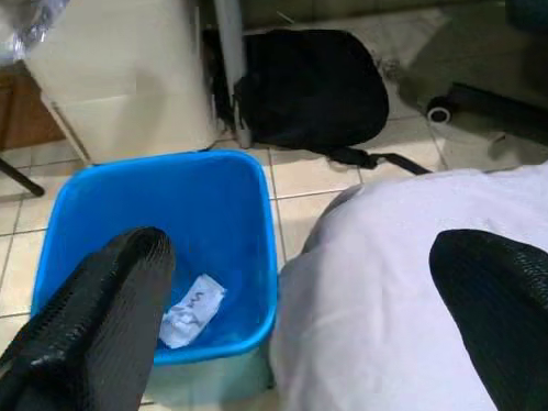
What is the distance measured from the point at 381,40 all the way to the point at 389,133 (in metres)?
0.356

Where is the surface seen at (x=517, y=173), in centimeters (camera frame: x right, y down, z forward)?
(20.2, -2.7, 36.8)

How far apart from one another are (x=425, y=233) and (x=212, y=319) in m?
0.511

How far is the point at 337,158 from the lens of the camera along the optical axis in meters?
0.998

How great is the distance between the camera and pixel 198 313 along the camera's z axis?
2.510 feet

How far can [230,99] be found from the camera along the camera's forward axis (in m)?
0.980

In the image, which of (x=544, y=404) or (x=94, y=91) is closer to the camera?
(x=544, y=404)

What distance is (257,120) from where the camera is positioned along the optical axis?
97.7 cm

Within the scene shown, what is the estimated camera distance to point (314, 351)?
31.8cm

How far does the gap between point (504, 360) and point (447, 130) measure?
104.7cm

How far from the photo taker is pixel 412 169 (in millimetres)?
975

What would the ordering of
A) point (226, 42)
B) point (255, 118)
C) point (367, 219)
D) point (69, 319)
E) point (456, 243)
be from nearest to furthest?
1. point (69, 319)
2. point (456, 243)
3. point (367, 219)
4. point (226, 42)
5. point (255, 118)

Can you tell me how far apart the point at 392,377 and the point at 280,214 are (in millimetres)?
672

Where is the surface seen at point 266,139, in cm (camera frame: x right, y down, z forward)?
(-1.9, -15.0, 101.2)

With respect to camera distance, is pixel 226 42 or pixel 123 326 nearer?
pixel 123 326

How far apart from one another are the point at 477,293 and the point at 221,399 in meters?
0.693

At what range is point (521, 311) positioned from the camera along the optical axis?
0.070 meters

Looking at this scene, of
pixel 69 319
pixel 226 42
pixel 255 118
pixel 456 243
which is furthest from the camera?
pixel 255 118

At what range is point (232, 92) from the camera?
915 millimetres

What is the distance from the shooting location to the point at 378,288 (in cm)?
31.3

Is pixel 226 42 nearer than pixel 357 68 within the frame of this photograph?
Yes

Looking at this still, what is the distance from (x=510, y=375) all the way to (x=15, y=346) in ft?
0.253

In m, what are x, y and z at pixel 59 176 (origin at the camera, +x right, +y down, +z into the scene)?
(-0.501, -0.067, 1.040)
